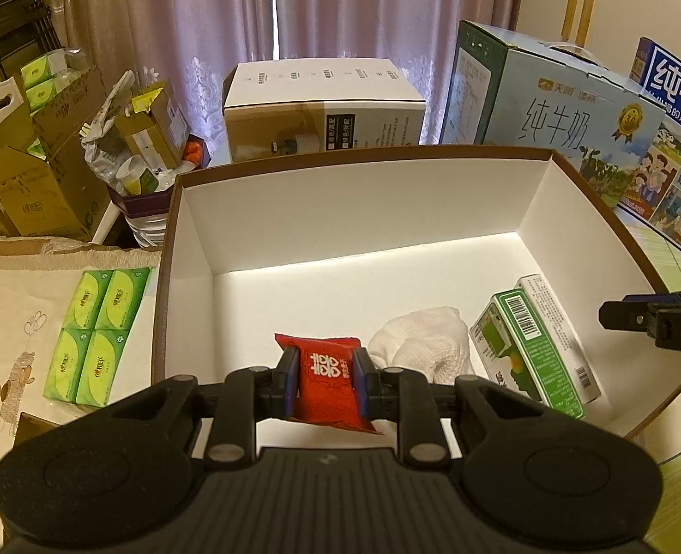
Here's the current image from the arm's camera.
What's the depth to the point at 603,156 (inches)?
About 12 inches.
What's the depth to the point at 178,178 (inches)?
About 9 inches.
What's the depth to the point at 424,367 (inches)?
About 8 inches.
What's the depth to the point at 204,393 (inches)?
About 4 inches.
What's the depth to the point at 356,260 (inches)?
About 13 inches.
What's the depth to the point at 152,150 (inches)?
About 28 inches.
